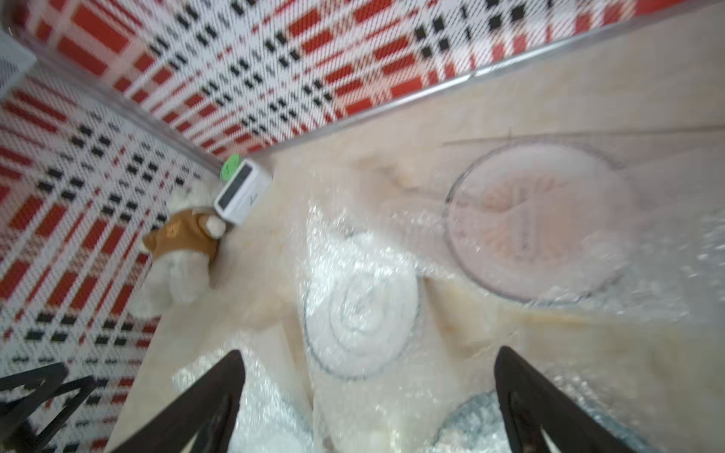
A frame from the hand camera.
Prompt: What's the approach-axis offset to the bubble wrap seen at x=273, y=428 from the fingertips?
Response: roughly 12.8 cm

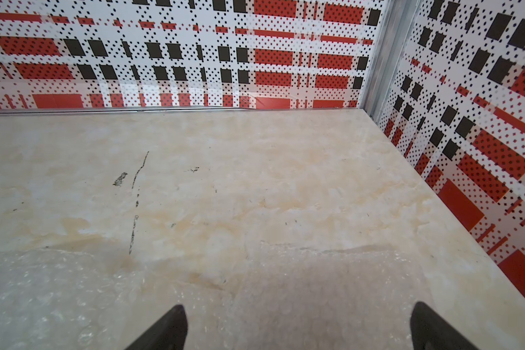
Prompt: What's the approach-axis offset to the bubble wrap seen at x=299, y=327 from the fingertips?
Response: roughly 5.0 cm

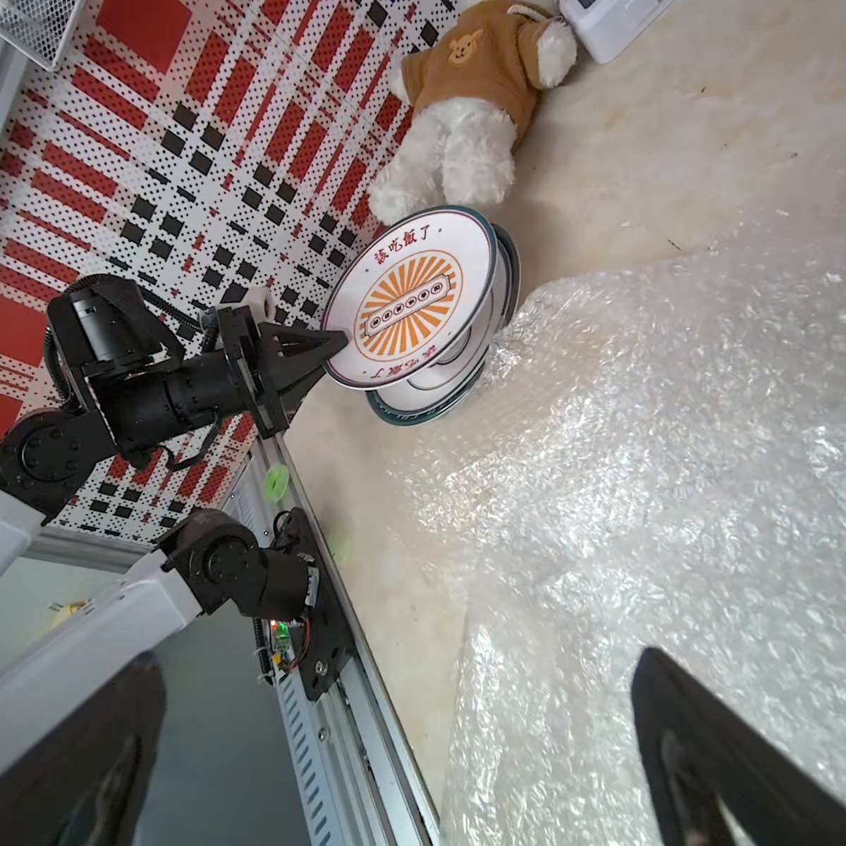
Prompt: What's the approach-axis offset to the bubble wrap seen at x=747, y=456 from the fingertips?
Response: roughly 14.9 cm

